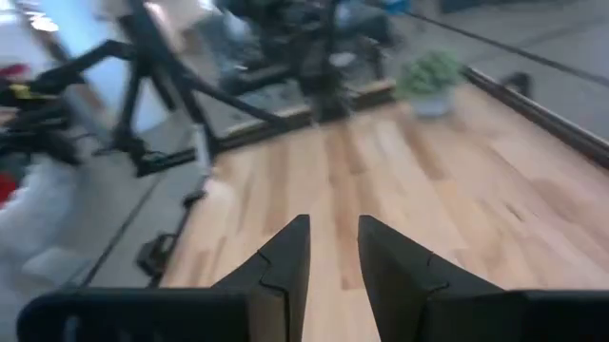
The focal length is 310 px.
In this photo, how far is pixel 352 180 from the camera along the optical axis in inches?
23.94

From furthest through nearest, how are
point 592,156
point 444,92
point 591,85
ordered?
point 591,85
point 444,92
point 592,156

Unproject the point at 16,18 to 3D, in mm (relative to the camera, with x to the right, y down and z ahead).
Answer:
(-2862, -1533, 3045)

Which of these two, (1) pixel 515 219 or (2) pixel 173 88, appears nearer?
(1) pixel 515 219

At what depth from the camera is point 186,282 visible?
20.50 inches

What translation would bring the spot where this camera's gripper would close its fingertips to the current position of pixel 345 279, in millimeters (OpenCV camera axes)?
(45, 130, 320)

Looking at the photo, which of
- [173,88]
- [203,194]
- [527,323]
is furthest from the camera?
[173,88]

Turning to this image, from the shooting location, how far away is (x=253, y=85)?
1273 mm

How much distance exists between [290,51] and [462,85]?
1.538ft

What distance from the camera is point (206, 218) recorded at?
0.657 metres

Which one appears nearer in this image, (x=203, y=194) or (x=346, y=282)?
(x=346, y=282)

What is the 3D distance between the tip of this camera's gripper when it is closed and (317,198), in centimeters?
48.9

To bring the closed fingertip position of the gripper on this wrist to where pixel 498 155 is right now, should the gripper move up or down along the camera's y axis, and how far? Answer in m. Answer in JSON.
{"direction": "up", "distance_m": 0.050}

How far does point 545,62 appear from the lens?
256.1 cm

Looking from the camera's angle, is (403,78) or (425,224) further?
(403,78)

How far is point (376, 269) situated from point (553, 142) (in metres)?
0.597

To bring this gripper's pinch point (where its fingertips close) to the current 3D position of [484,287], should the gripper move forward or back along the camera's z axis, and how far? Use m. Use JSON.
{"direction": "back", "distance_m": 0.048}

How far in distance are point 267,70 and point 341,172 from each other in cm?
81.4

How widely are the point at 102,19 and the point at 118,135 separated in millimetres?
3365

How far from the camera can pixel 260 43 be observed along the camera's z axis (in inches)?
23.30

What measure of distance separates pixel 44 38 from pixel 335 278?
4165 millimetres

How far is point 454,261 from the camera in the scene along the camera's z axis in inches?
15.74

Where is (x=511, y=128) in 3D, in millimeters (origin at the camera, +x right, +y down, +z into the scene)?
(391, -85, 584)

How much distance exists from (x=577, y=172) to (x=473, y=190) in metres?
0.143

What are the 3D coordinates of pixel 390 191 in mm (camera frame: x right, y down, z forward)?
(150, 32, 548)

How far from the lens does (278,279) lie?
6.2 cm

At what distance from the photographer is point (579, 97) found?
2.078m
